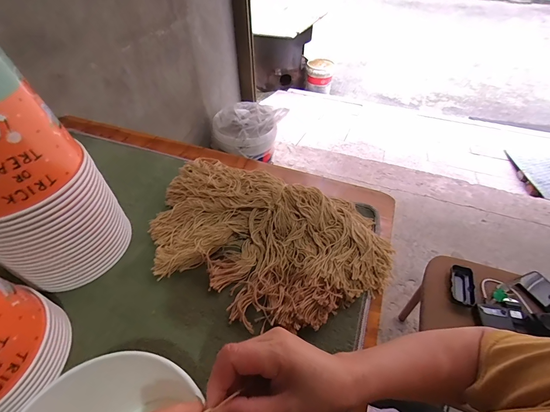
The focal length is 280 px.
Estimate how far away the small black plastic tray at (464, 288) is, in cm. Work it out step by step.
Opposite edges: (462, 266), (462, 304)
True span ≈ 10.0 cm
Apparent span = 304 - 266 = 38 px
Depth = focal length · true span / apparent span = 280 · 10.0 / 38 = 73.7 cm
